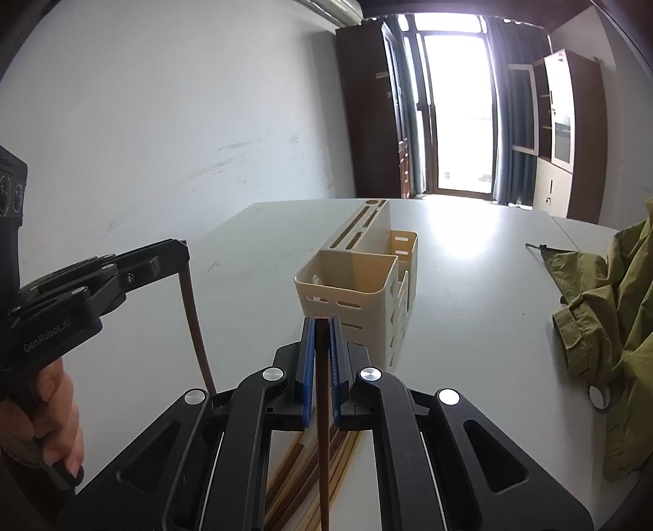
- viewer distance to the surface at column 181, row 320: 441 millimetres
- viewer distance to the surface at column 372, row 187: 2231 millimetres
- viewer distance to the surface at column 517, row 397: 209 millimetres
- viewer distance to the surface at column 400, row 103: 1934 millimetres
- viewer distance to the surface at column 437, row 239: 543 millimetres
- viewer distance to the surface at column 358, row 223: 287 millimetres
